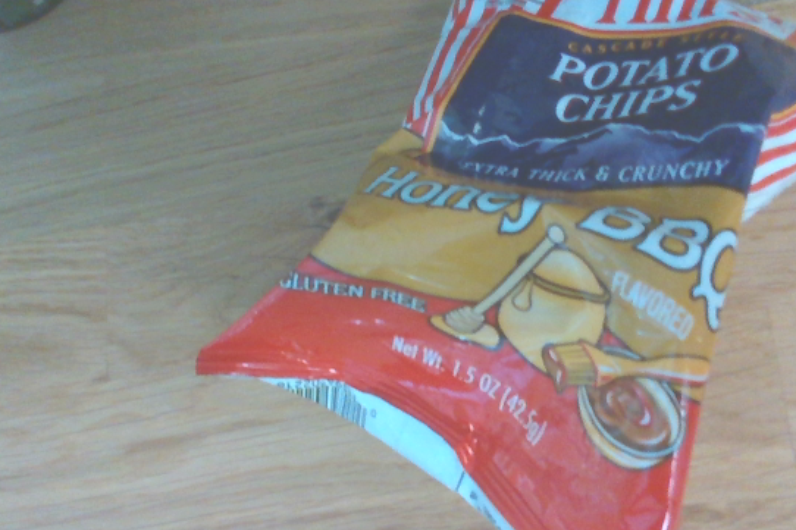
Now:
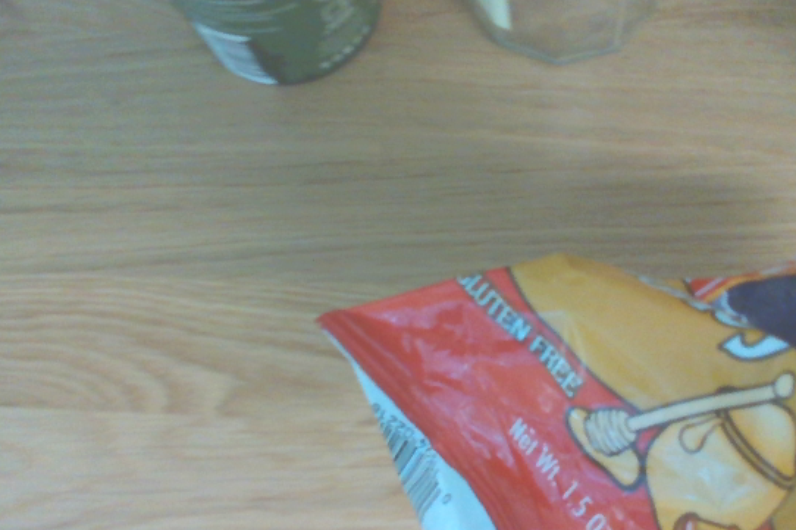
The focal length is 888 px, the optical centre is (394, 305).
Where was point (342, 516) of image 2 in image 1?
[84, 485]
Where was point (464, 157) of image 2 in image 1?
[189, 75]
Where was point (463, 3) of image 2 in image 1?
out of view
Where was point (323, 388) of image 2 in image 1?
[57, 349]
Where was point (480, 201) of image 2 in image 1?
[208, 121]
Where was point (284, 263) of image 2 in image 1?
[11, 221]
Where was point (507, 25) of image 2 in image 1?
out of view
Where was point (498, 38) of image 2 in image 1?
out of view
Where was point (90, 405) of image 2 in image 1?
out of view
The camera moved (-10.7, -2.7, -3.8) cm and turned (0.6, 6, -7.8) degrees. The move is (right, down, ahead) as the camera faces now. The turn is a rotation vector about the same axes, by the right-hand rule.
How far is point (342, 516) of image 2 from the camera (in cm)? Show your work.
Same point in image 1: (84, 485)
Lens distortion: small
Without the rotation = (84, 485) rotated by (-0.6, -6, 7.8) degrees = (-49, 451)
Disparity in x = -49 − 342 = -391 px
Pixels from centre = -49 − 394 = -443 px
Depth = (focal length × move right − pixels from centre × move ahead) / disparity = (888 × (-10.7) − (-443) × (-3.8)) / (-391) = (-9501.6 − 1683.4) / (-391) = -11185 / (-391) = 28.6 cm
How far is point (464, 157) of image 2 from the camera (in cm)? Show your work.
Same point in image 1: (189, 75)
Lens distortion: small
Without the rotation = (189, 75) rotated by (-0.6, -6, 7.8) degrees = (123, 46)
Disparity in x = 123 − 464 = -341 px
Pixels from centre = 123 − 394 = -271 px
Depth = (focal length × move right − pixels from centre × move ahead) / disparity = (888 × (-10.7) − (-271) × (-3.8)) / (-341) = (-9501.6 − 1029.8) / (-341) = -10531.4 / (-341) = 30.9 cm
